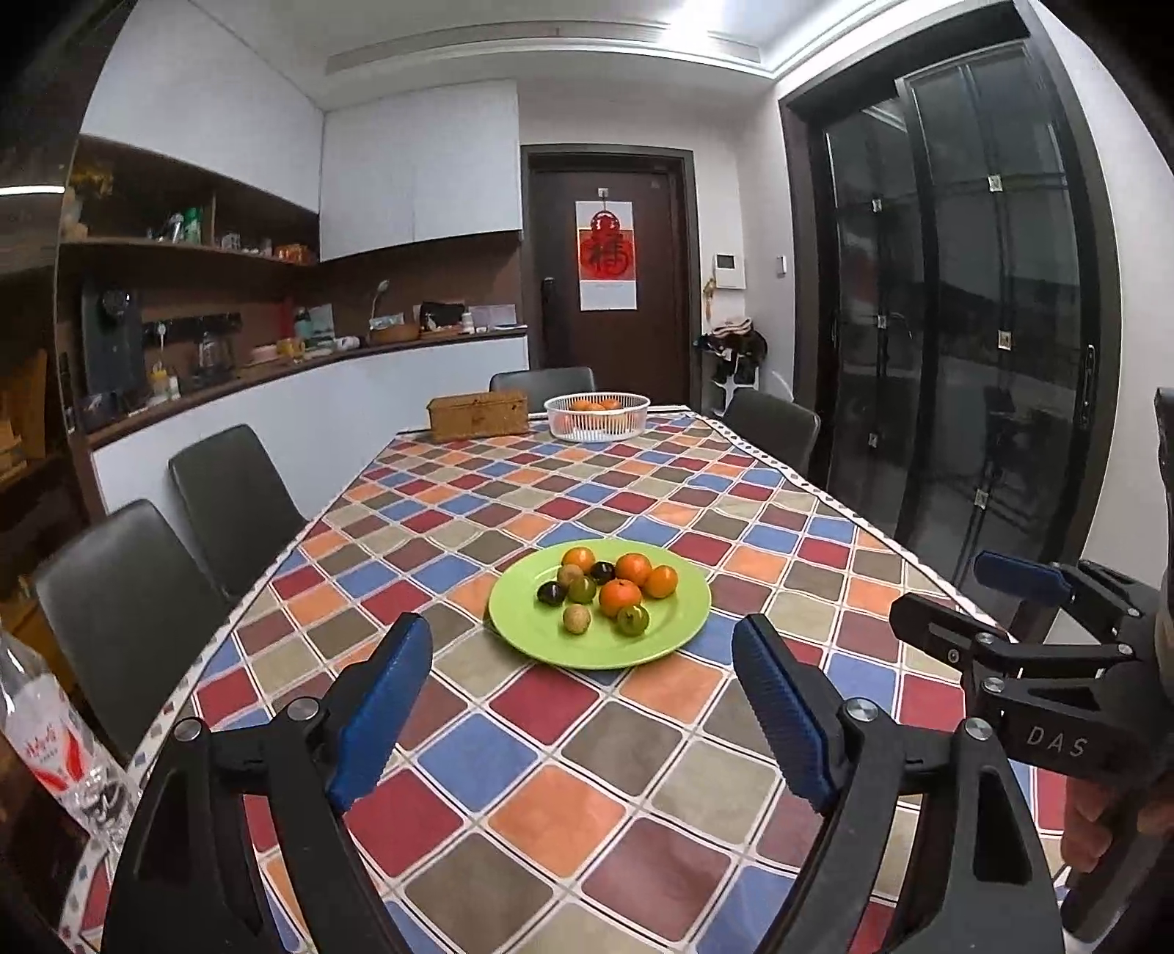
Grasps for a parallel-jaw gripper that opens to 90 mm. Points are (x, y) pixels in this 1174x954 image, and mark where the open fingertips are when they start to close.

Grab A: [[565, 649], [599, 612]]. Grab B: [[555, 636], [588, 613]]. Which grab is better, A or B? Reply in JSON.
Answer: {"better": "B", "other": "blocked"}

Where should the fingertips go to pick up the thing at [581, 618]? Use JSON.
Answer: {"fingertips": [[554, 620], [600, 633]]}

